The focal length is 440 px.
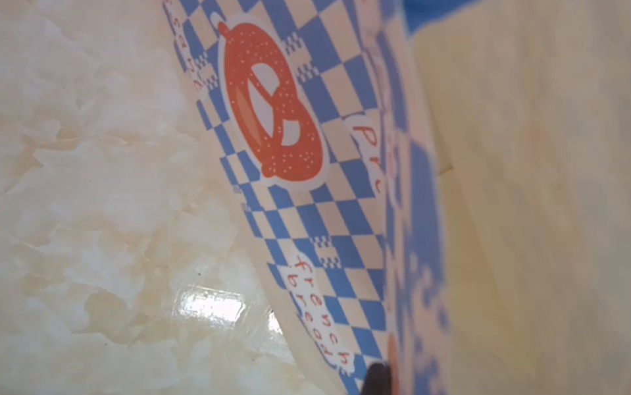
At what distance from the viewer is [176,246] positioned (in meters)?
0.31

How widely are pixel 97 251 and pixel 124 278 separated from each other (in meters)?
0.02

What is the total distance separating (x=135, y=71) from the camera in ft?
0.96

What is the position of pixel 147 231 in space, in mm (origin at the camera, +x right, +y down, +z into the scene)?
(-102, 17, 309)

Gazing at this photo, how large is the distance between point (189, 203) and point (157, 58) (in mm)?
87

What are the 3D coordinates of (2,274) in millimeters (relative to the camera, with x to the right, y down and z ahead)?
(-183, 39, 314)

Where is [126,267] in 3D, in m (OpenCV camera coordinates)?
(-0.114, 0.038, 0.313)

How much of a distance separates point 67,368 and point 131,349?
3.8 centimetres

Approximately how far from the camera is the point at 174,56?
290mm

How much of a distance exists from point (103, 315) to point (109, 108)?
122mm

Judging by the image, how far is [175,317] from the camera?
1.045ft

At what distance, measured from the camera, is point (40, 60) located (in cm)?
29.3

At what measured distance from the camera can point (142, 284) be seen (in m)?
0.32

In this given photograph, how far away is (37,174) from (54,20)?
0.287 feet

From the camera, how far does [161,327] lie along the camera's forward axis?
0.32 metres

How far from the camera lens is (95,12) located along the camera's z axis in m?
0.29

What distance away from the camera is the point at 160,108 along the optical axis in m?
0.30
